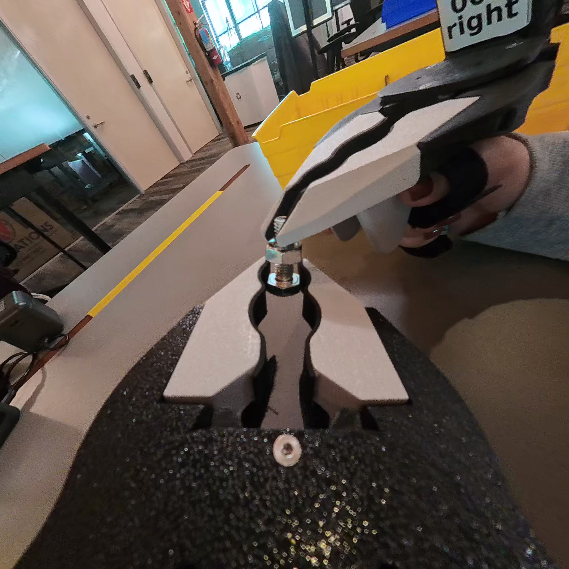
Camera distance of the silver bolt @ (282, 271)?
I'd estimate 0.115 metres.

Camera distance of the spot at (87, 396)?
I'd estimate 0.234 metres.

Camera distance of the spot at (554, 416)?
I'd estimate 0.115 metres.

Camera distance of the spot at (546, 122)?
I'd estimate 0.201 metres.

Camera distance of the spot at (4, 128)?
I'd estimate 2.469 metres.

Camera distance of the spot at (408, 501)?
I'd estimate 0.043 metres.

